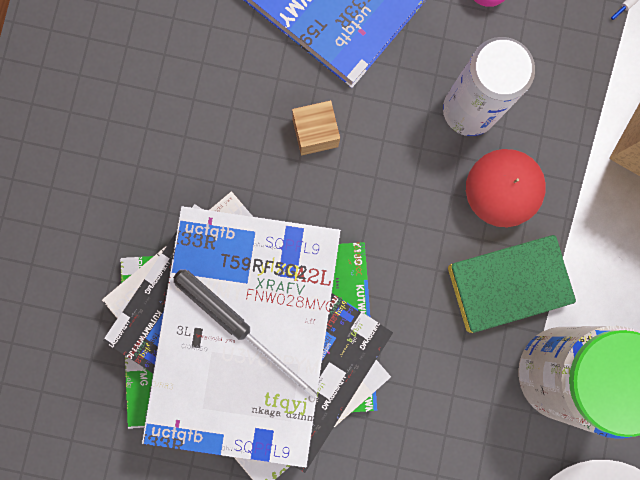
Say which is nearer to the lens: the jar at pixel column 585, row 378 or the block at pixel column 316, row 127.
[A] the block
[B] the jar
B

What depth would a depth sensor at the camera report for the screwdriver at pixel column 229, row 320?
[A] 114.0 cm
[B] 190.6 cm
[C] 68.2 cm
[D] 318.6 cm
C

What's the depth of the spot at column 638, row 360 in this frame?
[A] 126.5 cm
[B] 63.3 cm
B

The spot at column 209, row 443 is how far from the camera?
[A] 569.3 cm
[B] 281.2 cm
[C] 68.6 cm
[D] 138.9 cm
C

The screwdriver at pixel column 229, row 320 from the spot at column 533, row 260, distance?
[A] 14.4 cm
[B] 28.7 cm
B

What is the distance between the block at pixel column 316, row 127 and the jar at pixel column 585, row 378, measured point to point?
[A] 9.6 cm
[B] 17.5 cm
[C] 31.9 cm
C

